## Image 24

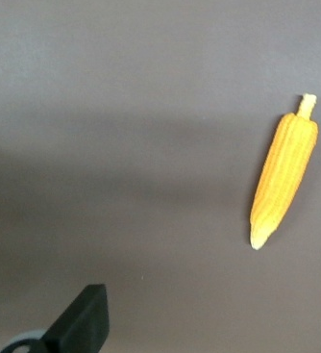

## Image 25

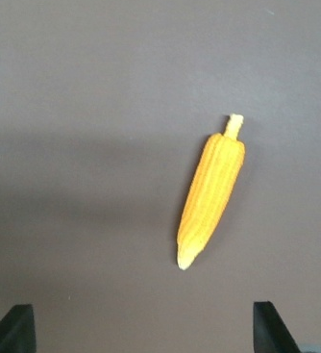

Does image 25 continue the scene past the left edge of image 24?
No

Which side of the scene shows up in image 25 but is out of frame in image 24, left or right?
Right

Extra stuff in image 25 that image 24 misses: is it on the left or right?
Right

